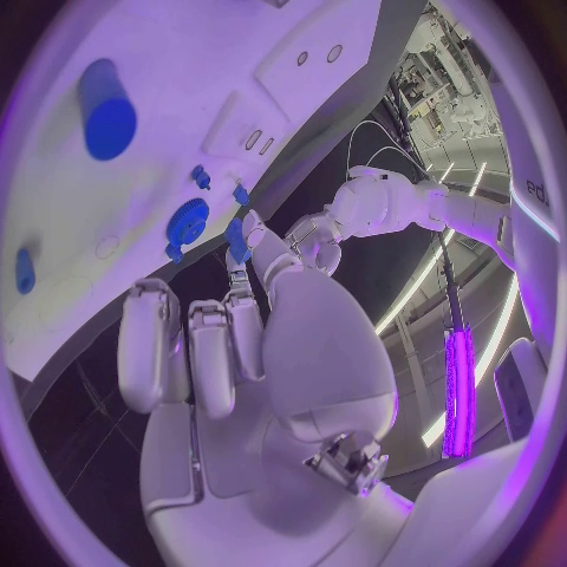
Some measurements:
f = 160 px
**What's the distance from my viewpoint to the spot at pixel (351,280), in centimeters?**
114.5 centimeters.

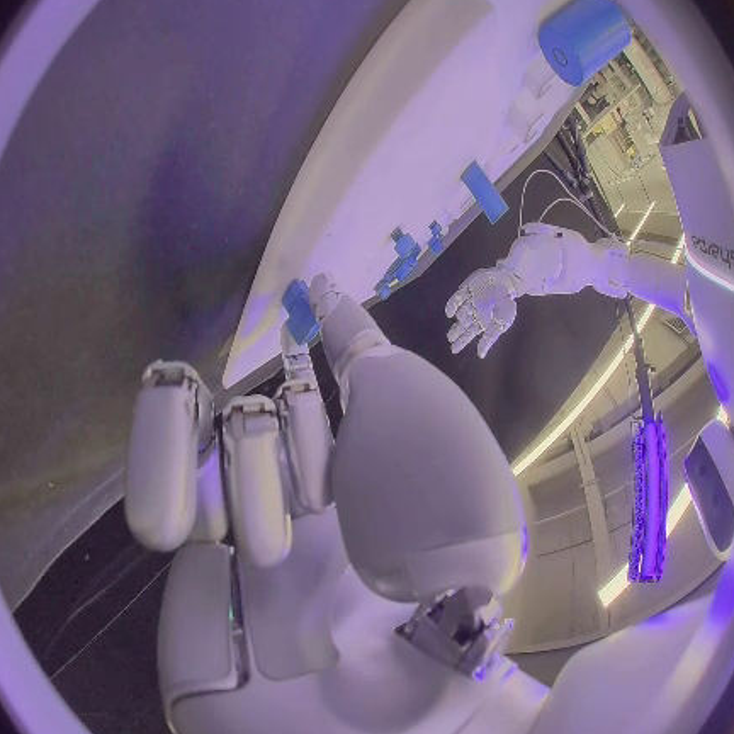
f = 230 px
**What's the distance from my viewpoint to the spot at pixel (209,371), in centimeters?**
13.4 centimeters.

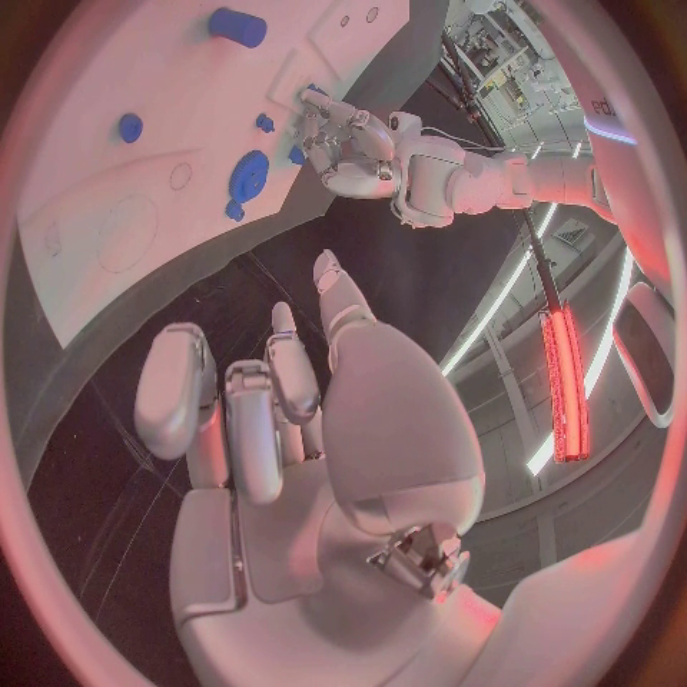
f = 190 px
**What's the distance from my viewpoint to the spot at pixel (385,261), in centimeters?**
110.4 centimeters.

